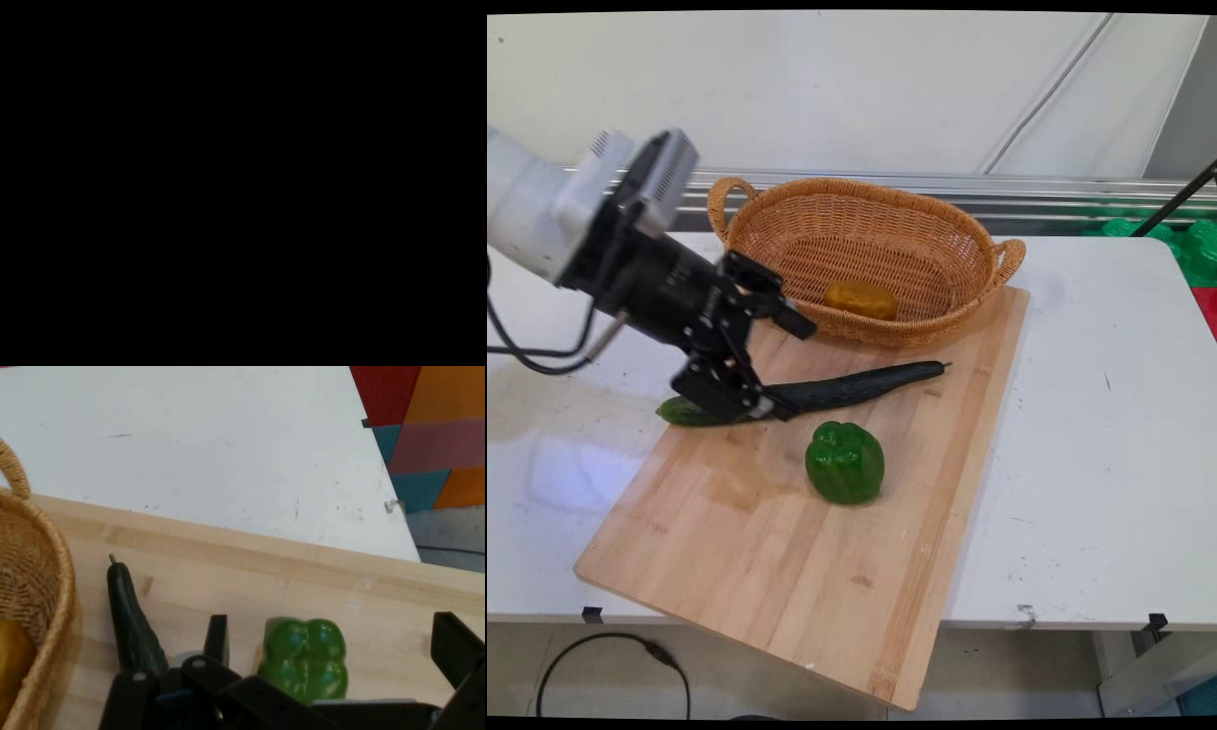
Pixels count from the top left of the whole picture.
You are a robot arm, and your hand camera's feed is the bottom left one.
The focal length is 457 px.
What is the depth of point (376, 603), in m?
0.402
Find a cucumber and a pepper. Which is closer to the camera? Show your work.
Cucumber: at (133, 615), depth ≈ 37.6 cm
Pepper: at (304, 659), depth ≈ 29.7 cm
Comparison: 29.7 < 37.6
Closer: pepper
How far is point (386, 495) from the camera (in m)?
0.487
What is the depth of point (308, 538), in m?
0.461
